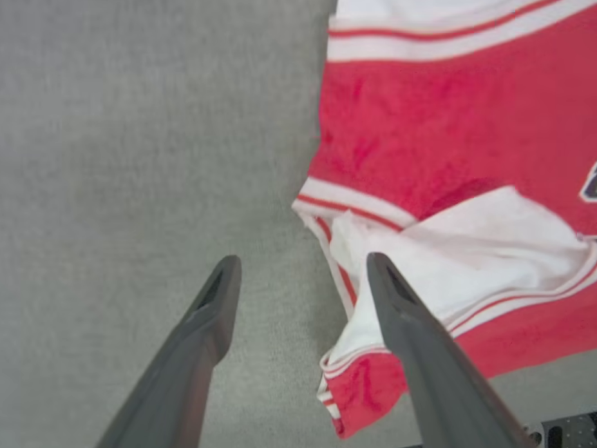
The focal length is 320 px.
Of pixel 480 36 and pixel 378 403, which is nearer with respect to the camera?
pixel 480 36

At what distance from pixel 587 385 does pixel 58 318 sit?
36.6 cm

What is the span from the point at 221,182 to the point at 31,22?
6.14 inches

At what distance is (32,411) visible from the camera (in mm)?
219

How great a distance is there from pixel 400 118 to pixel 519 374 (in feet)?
0.63

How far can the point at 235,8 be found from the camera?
0.18 metres

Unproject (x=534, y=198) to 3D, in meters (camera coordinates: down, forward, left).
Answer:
(-0.014, 0.175, -0.135)

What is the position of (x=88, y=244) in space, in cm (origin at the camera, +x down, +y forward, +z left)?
(1.3, 19.8, 13.2)

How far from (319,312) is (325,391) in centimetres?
6.0

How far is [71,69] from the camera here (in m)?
0.19

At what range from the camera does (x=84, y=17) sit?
18.2 centimetres

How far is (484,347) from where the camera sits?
20.2 cm

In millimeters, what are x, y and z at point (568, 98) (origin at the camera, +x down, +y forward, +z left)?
(-69, 162, -148)

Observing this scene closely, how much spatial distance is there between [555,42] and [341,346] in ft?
0.68

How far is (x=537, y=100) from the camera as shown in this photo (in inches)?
6.41

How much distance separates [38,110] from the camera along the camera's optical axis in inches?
7.50

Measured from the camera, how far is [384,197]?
179mm

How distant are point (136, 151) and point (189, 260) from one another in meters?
0.07

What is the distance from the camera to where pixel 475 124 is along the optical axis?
6.58 inches
